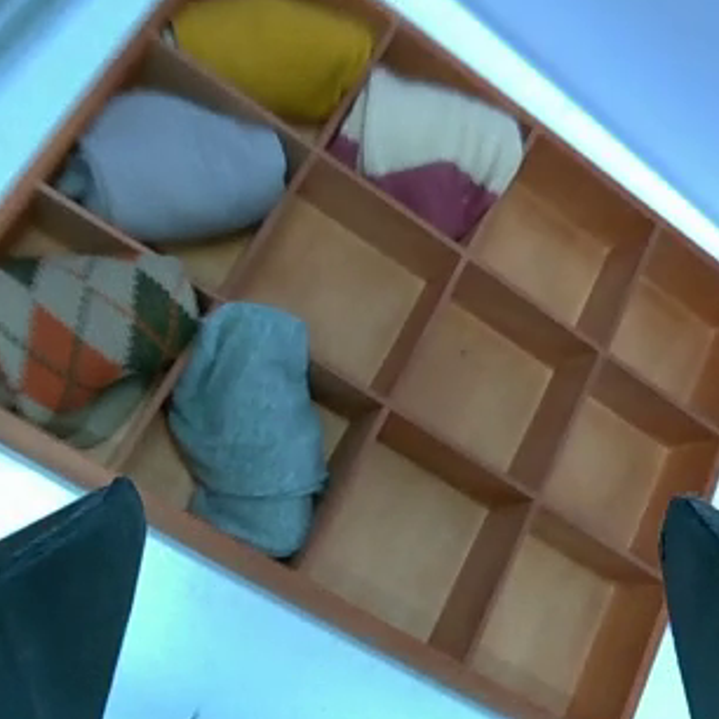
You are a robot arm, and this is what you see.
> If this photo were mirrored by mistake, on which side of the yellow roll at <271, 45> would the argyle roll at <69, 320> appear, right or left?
Right
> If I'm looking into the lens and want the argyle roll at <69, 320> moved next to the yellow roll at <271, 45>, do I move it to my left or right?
Left
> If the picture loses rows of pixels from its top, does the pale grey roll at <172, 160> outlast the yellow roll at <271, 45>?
Yes
